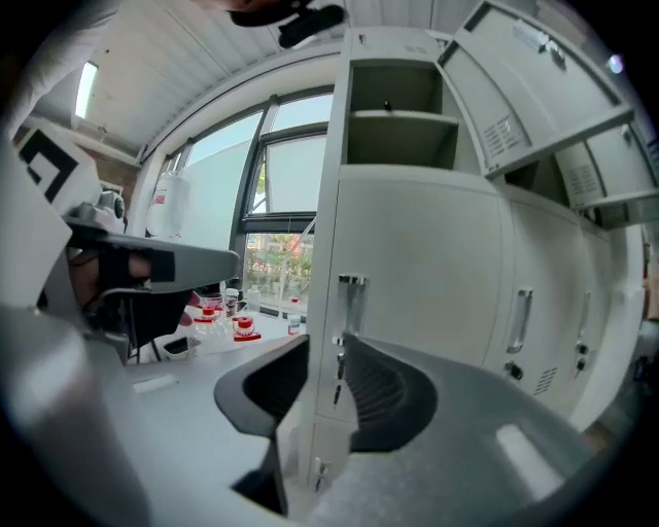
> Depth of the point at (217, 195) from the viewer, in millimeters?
1306 millimeters
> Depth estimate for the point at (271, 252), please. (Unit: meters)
1.148 meters
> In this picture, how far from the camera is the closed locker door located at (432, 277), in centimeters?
18.3 centimeters
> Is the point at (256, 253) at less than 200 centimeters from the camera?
yes
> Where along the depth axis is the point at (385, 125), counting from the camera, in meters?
0.290 meters
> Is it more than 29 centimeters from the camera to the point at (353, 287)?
no
